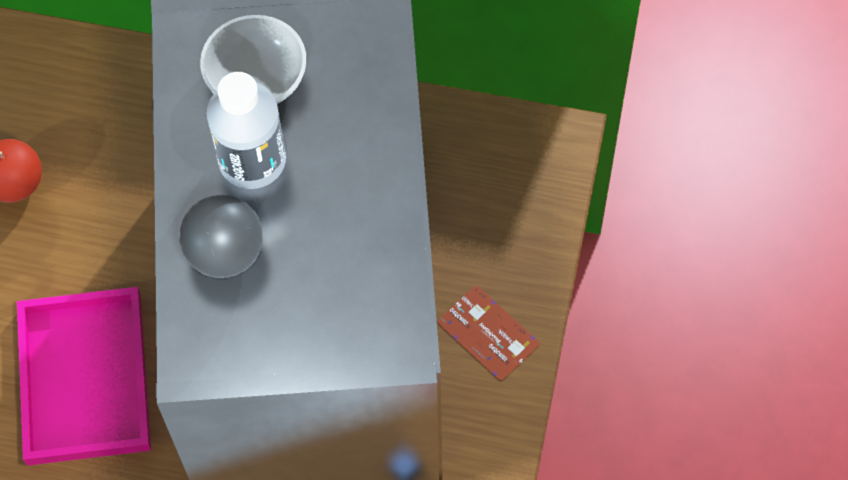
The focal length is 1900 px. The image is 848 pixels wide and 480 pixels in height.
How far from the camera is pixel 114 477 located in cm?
174.7

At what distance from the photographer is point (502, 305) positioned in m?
1.81

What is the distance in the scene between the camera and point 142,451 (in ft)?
5.76

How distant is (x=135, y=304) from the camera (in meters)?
1.80

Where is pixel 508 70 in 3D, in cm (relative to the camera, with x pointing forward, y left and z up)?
(242.6, -10.8, 21.7)

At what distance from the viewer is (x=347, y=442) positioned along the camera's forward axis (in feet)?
5.24

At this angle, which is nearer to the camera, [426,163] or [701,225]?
[426,163]

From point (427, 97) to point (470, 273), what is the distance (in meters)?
0.20

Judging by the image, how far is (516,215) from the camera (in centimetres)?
185.2

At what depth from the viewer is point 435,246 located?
6.034 ft

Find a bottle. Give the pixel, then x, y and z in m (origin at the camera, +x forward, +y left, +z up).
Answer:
(246,132), at (1.473, 0.138, 0.083)

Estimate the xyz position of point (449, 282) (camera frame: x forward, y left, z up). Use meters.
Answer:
(1.823, -0.024, -0.041)

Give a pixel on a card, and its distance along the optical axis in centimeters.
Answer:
(488, 332), 180.1 centimeters

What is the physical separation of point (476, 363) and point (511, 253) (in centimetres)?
11.9

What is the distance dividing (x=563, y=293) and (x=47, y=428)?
1.647ft

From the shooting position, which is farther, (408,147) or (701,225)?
(701,225)

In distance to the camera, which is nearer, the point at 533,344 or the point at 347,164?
the point at 347,164

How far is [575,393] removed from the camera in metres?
2.71

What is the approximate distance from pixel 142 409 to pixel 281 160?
13.30 inches
